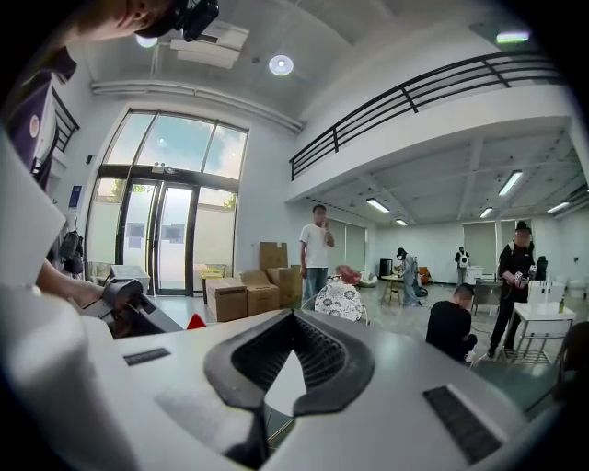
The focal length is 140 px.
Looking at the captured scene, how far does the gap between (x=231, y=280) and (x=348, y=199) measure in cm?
345.3

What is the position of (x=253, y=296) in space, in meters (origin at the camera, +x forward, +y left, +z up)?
(1.925, 0.594, -0.817)

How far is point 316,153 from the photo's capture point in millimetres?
2718

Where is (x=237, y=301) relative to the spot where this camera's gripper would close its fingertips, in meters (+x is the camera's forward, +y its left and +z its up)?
(1.692, 0.783, -0.795)

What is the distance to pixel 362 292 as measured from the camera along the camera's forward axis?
4.003 meters

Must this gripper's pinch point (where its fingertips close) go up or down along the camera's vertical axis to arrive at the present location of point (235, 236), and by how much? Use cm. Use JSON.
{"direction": "up", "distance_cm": 14.4}

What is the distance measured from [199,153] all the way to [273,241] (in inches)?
108.40

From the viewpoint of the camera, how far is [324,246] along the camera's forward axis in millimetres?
1863

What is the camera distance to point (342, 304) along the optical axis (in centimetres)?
103.5

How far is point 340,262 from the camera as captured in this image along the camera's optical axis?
4862 mm

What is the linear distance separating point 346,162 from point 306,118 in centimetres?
259.1

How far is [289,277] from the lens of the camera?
8.636 feet

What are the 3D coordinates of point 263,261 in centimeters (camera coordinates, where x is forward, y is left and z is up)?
(284.6, 63.2, -43.0)

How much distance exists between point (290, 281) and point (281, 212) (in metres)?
1.676

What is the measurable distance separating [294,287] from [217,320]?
5.013 feet

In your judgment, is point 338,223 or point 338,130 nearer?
point 338,130

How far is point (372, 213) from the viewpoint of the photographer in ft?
15.452

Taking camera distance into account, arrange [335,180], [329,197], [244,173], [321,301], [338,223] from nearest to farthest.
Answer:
[321,301] → [335,180] → [244,173] → [329,197] → [338,223]

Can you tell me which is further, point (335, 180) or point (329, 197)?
point (329, 197)

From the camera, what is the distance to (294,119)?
328.3 centimetres

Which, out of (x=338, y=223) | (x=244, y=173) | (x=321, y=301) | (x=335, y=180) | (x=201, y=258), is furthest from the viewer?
(x=338, y=223)

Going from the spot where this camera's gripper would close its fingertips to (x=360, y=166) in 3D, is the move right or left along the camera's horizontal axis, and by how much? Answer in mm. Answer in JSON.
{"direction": "right", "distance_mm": 959}

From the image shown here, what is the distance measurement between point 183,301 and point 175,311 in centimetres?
49.1

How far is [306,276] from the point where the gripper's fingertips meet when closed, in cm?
172.5

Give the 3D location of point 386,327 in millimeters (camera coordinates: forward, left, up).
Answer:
(1888, -1567, -1479)

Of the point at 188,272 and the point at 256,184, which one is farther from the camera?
the point at 256,184

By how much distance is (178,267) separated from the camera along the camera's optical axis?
2350 millimetres
